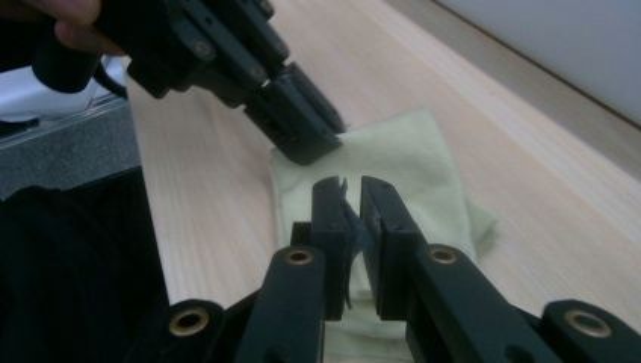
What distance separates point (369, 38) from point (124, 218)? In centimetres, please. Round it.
24 cm.

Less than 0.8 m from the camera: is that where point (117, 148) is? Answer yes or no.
No.

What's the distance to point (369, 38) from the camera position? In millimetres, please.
244 mm.

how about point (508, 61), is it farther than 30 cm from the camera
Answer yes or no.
No.

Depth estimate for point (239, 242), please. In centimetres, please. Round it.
15 cm.

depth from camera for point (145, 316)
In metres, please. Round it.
0.22 m.

